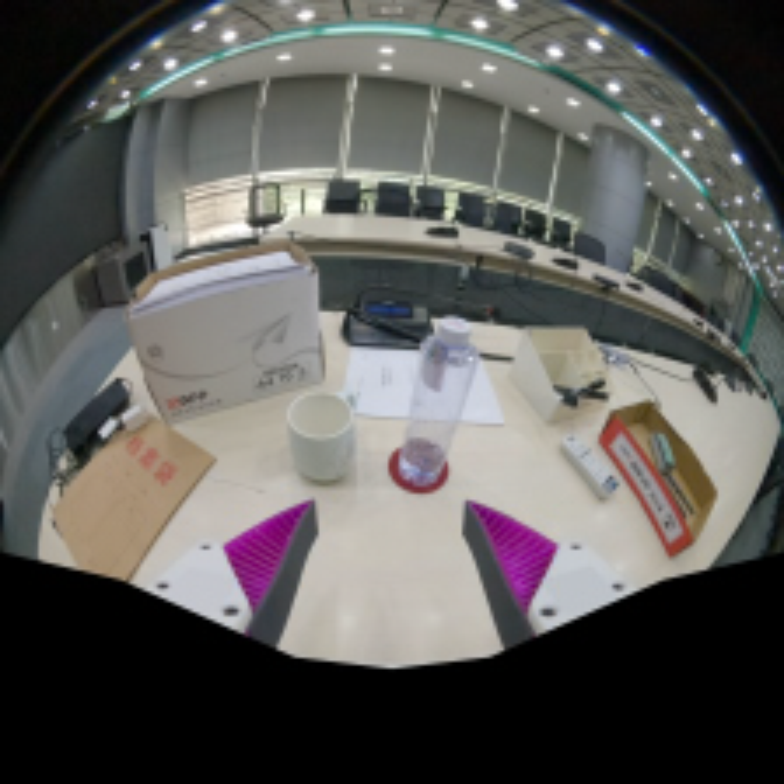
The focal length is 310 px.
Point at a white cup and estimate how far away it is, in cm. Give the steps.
Pixel: (320, 421)
Opposite edges: (322, 393), (322, 481)
Apparent span = 481 − 393 = 88 px
True span ≈ 11.7 cm
Distance from the camera = focal length × true span ÷ apparent span = 310 × 11.7 ÷ 88 = 41.2 cm
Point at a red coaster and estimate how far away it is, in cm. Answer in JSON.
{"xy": [435, 484], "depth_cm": 42.4}
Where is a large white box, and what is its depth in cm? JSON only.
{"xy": [215, 334], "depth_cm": 39.4}
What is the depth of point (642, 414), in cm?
56.1
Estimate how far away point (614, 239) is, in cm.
307.7
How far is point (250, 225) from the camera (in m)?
3.560
